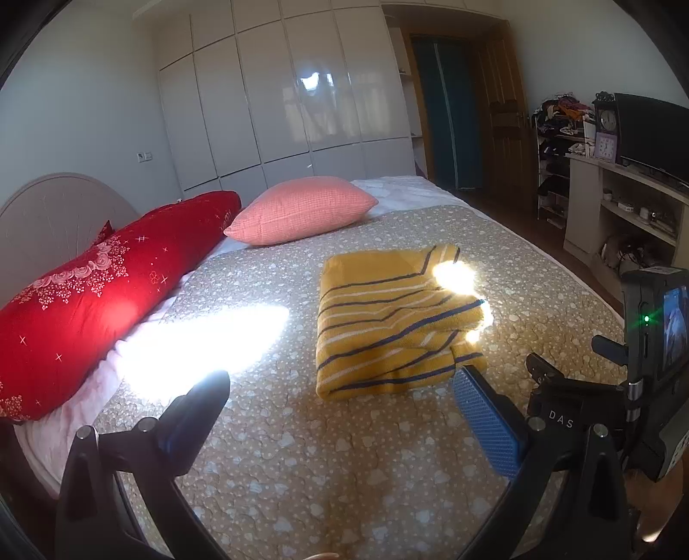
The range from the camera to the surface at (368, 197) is 64.9 centimeters.
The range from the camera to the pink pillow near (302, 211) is 66.4 centimeters.
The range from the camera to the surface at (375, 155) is 200.4 centimeters.
